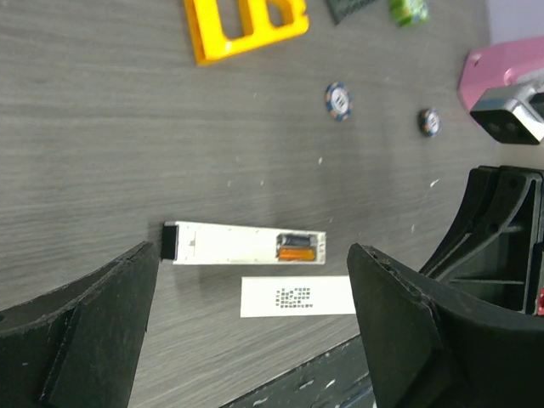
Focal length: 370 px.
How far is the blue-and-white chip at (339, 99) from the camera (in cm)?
39.8
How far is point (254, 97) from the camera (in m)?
0.328
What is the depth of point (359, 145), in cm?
41.8
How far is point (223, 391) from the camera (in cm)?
29.1
